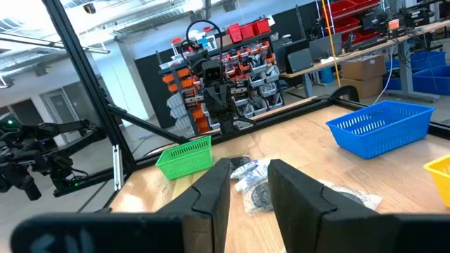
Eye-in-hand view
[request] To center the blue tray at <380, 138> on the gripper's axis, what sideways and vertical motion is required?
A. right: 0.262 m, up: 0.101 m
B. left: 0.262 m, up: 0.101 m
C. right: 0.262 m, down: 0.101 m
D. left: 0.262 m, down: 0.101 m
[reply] C.
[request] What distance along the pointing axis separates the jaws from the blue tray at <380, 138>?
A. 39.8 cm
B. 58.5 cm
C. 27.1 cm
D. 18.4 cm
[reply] C.
